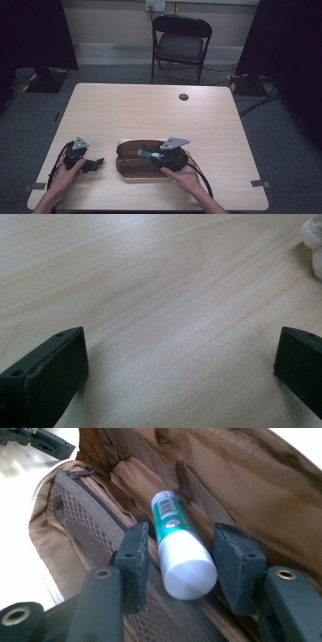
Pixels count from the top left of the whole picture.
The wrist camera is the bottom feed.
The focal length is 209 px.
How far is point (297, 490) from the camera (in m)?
0.07
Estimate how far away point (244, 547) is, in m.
0.08
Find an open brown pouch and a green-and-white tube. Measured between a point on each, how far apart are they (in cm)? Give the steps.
Open brown pouch: pixel (257, 494), depth ≈ 8.8 cm
Green-and-white tube: pixel (177, 544), depth ≈ 9.1 cm
Difference in the image plane ≈ 4.0 cm
Depth difference = 9.1 - 8.8 = 0.3 cm
Total distance = √(difference in the image plane² + depth difference²) = √(4.0² + 0.3²) = 4.0 cm
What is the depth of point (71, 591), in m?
0.14
